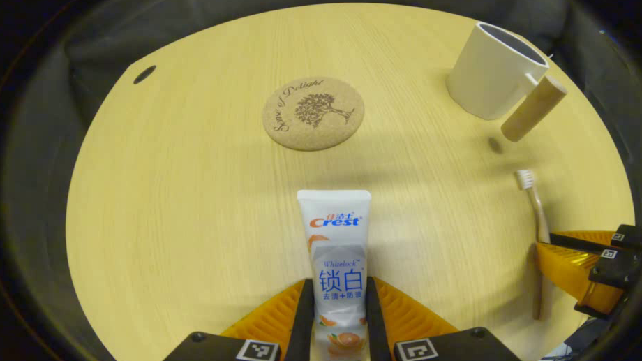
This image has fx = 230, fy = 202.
The z-distance from the camera to the white toothpaste tube at pixel (x=340, y=242) is 115 mm.
The pale wooden table at pixel (x=171, y=214) has a depth from the camera of 162 mm.
Looking through the camera, the surface at (x=296, y=211) is about 156 mm away.
In this image, the depth of the surface at (x=268, y=47) is roughly 233 mm.
The estimated depth of the cup at pixel (x=492, y=71) from the camera is 127 mm.
